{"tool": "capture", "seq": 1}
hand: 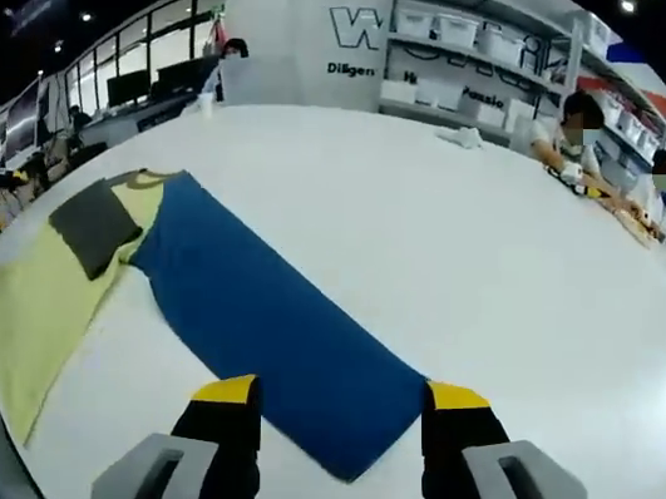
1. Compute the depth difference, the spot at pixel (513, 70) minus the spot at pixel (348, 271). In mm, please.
1022 mm.
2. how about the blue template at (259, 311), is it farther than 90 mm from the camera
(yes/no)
Yes.
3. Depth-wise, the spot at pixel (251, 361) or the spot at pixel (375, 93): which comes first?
The spot at pixel (251, 361).
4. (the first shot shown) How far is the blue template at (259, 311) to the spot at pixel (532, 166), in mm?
950 mm.
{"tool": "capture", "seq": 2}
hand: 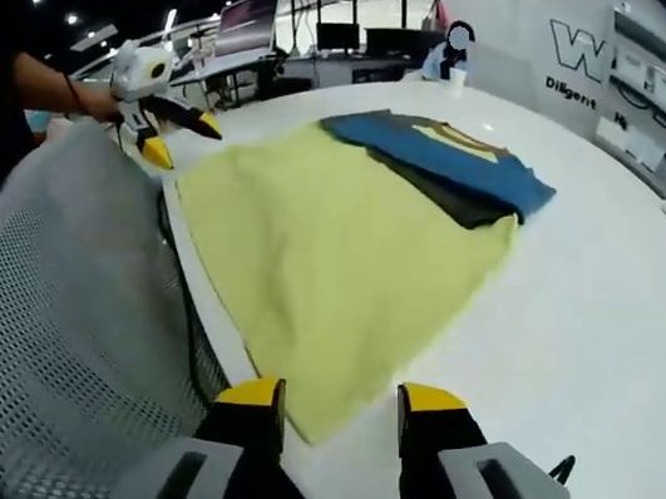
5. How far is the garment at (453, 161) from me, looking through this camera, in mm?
290 mm.
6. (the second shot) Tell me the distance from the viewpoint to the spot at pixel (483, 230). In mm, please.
204 mm.
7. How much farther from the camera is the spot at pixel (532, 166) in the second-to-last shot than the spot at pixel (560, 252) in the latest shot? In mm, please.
503 mm.
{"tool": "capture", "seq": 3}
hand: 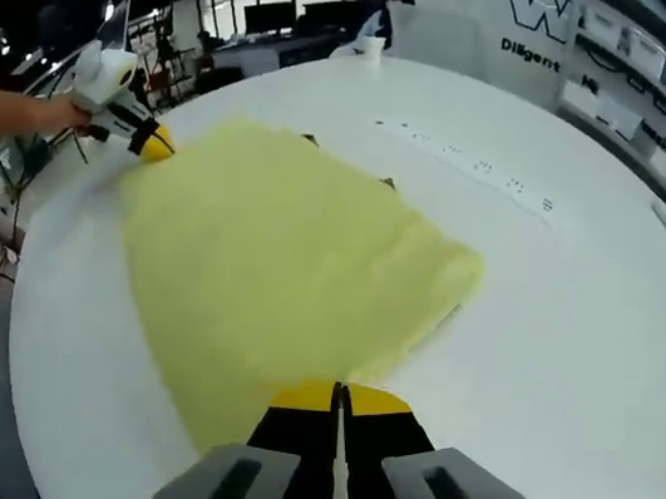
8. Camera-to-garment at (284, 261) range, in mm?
171 mm.
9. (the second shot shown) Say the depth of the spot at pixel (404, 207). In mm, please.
230 mm.
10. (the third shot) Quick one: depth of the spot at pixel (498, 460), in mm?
85 mm.
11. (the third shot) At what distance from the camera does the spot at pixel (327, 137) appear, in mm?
291 mm.
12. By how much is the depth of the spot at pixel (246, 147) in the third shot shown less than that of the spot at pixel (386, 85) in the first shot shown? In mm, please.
1423 mm.
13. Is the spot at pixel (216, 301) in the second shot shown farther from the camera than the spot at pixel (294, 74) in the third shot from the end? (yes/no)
No.
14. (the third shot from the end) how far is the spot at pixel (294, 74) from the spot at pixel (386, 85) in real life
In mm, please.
826 mm.
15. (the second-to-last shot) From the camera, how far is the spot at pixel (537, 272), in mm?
171 mm.
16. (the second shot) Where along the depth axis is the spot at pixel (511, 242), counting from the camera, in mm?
187 mm.
